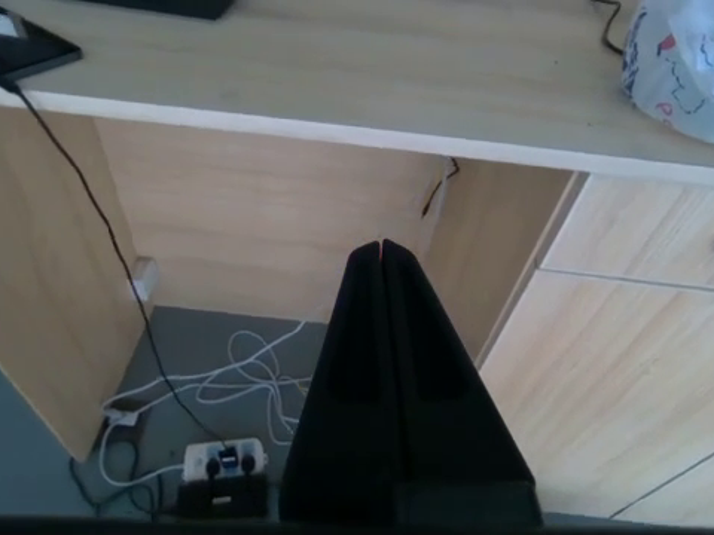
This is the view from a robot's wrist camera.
Give me the depth of the surface at (183,269). Report lengths in millimetres. Answer in JSON. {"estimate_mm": 1319}
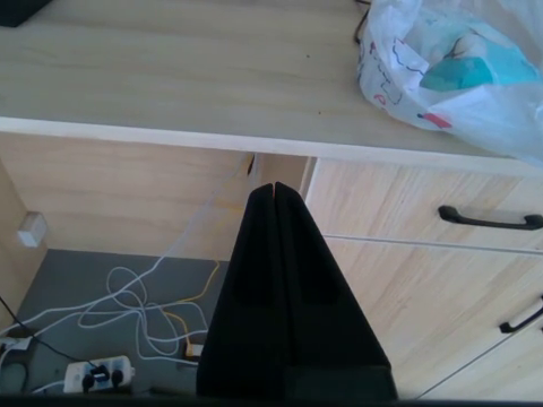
Give me the depth of the surface at (244,175). Report lengths in millimetres. Answer in JSON. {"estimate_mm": 1084}
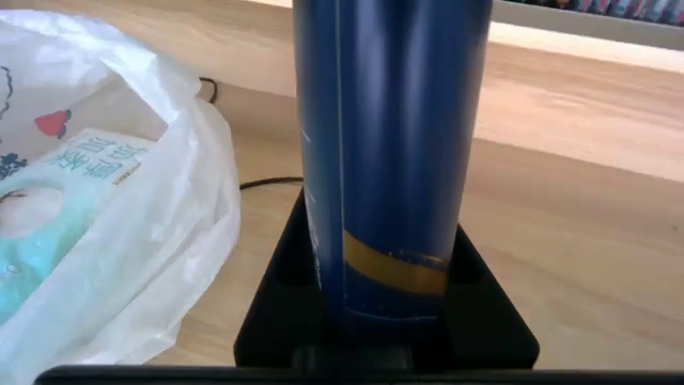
Give me the depth of the surface at (593,81). Report lengths in millimetres. Answer in JSON. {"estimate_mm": 412}
